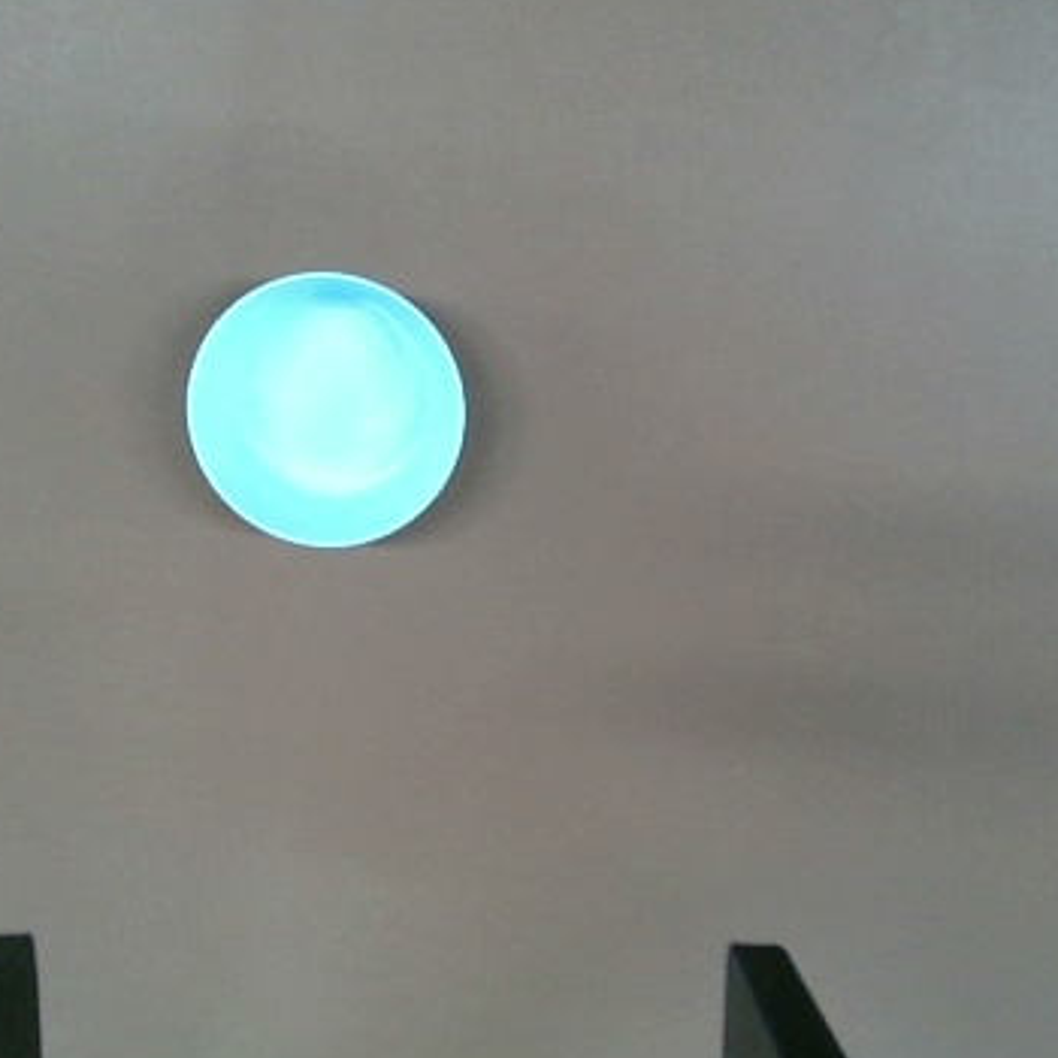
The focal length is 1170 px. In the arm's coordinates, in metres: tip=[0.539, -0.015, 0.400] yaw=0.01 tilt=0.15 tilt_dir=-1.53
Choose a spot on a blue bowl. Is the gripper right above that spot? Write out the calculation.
Blue bowl: at (324, 385)
Spot straight below the gripper: (433, 457)
Error right in the image ≈ -0.051 m
Error up in the image ≈ 0.031 m
Image right, in the arm's axes = (cos(yaw), sin(yaw)) = (cos(0.01), sin(0.01)) = (1.000, 0.010)
Image up, in the arm's axes = (-sin(yaw), cos(yaw)) = (-0.010, 1.000)
Move = error right × image right + error up × image up = -0.051 × (1.000, 0.010) + 0.031 × (-0.010, 1.000) = (-0.051, 0.030) m
New position = tip + move = (0.539, -0.015) + (-0.051, 0.030) = (0.488, 0.015) m
Length of the move = √((-0.051)² + 0.030²) = 0.059 m
Lined up (within 0.02 m)? 0.059 ≥ 0.02, so no
